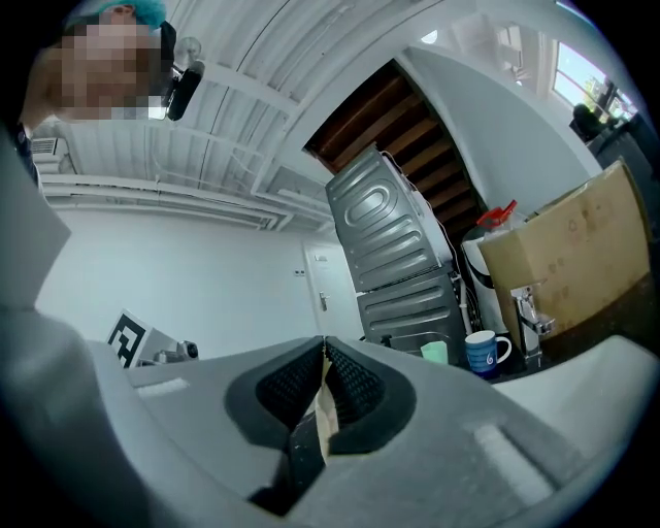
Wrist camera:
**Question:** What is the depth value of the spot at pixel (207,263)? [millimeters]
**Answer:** about 1598 millimeters

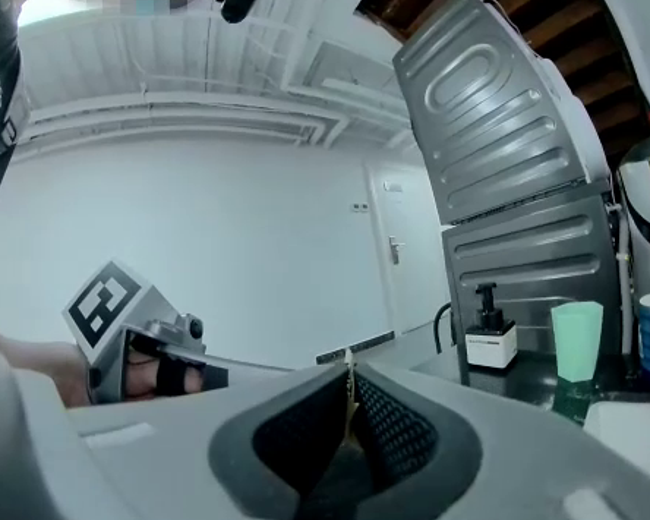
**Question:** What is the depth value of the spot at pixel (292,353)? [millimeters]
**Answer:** about 1857 millimeters

